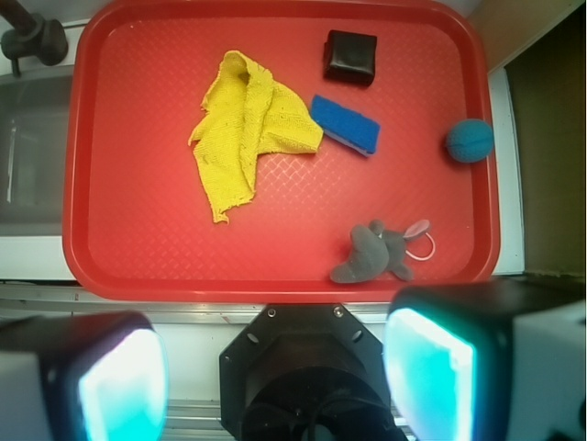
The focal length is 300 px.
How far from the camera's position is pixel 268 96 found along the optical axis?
25.8 centimetres

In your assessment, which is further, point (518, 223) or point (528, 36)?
point (518, 223)

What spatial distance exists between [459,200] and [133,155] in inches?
12.77

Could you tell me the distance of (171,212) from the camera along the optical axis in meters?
0.290

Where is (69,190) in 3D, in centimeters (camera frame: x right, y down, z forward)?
(-20.2, -3.3, 28.1)

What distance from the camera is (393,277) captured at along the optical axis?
28.5 centimetres

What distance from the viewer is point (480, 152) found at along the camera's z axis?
0.870 feet

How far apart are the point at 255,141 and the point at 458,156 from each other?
189 millimetres

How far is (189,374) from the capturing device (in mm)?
289

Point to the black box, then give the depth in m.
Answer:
(349,56), 0.272 m

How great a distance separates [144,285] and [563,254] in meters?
0.400

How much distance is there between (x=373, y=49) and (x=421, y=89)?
67 mm

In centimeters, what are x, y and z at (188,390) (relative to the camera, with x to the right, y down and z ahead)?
(-8.8, 16.1, 28.8)

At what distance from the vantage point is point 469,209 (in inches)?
11.56

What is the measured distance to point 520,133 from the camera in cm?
30.0

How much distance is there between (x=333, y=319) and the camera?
0.276 m
